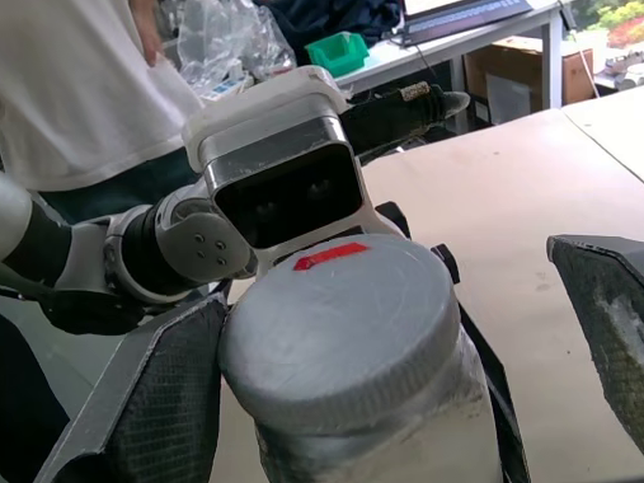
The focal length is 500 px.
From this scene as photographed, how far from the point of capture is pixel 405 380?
79mm

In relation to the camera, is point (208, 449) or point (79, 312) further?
point (79, 312)

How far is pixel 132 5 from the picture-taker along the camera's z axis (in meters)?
1.075

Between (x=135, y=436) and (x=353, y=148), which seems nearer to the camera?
(x=135, y=436)

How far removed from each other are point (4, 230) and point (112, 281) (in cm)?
6.5

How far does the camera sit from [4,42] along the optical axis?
37.97 inches

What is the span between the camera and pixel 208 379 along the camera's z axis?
86 mm

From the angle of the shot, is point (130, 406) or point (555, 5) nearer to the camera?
point (130, 406)

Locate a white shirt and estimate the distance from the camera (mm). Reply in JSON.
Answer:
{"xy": [57, 59], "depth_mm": 986}

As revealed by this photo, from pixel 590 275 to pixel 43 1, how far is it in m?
1.126

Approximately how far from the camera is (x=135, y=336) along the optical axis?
0.250 ft

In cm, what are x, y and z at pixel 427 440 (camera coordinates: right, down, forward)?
(1.9, 3.5, 8.6)

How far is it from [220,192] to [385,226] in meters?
0.059

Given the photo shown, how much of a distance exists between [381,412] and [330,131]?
82 millimetres

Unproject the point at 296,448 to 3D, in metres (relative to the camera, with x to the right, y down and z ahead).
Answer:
(-0.004, 0.036, 0.086)

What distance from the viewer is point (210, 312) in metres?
0.097

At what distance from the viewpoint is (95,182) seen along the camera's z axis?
1061 millimetres

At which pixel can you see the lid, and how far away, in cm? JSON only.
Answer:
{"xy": [338, 326], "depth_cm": 8.9}

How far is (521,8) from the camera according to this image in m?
1.361
